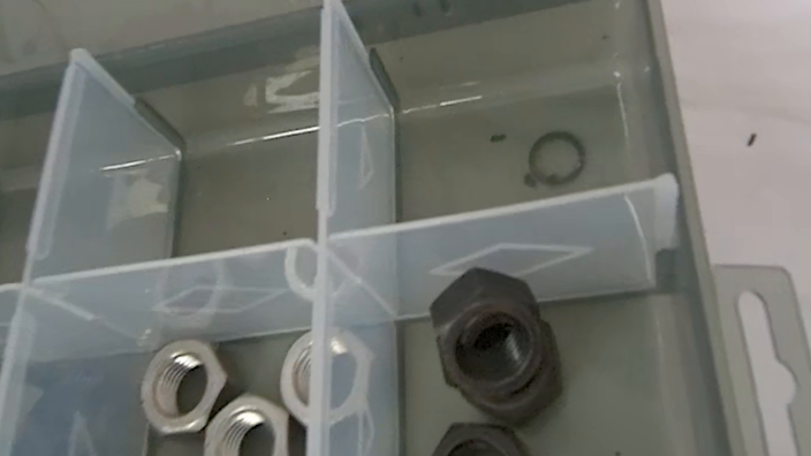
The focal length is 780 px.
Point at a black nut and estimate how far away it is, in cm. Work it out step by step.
Pixel: (497, 340)
Edge pixels: (457, 278), (532, 416)
Apparent size = √((532 − 457)² + (416 − 278)²) = 157 px
Actual size ≈ 3.7 cm
Distance = focal length × actual size / apparent size = 780 × 3.7 / 157 = 18.4 cm
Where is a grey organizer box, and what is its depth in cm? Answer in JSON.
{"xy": [90, 144], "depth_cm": 20.6}
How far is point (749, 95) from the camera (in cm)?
21.1
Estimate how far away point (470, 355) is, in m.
0.181
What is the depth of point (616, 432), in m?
0.182
